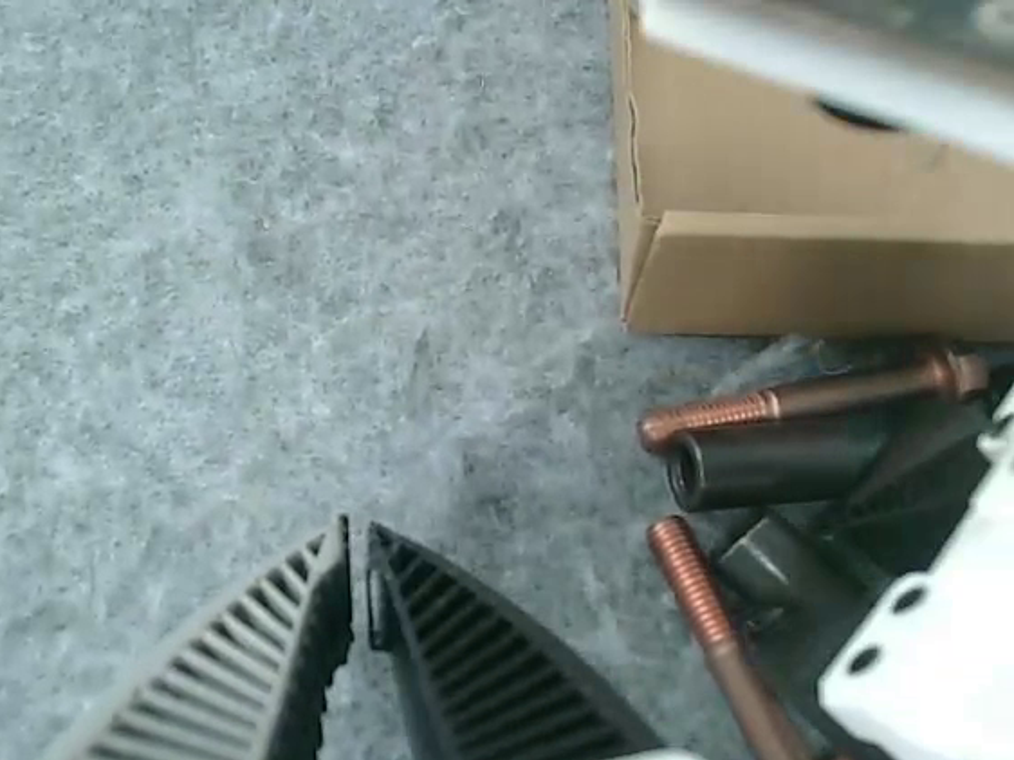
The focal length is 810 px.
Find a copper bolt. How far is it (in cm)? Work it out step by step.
Location: (946, 374)
Edge pixels: (637, 428), (987, 367)
Size in pixels = sqrt((987 - 637)**2 + (428 - 367)**2) = 355 px
Physical size ~ 7.5 cm
Distance from the camera = focal length * physical size / size in pixels = 810 * 7.5 / 355 = 17.1 cm
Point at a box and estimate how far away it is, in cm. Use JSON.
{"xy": [774, 217], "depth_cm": 16.1}
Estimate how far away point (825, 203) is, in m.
0.210
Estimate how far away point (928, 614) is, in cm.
10.3
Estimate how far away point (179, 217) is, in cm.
21.8
